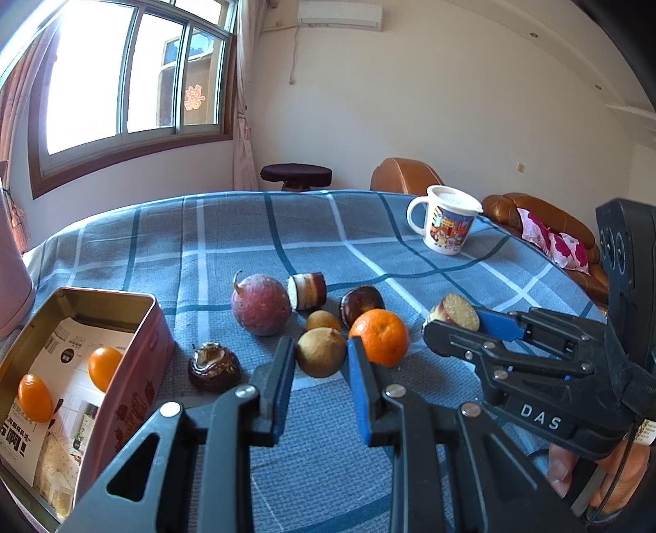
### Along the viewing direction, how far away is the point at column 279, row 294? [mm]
That's 193 mm.

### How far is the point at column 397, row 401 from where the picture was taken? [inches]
The depth is 2.9 in.

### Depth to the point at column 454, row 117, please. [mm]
Around 1822 mm.

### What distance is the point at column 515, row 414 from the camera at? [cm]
About 6.9 cm from the camera.

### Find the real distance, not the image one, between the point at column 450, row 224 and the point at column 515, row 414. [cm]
I'd say 34.4 cm.

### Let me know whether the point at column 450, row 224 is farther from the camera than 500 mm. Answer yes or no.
No

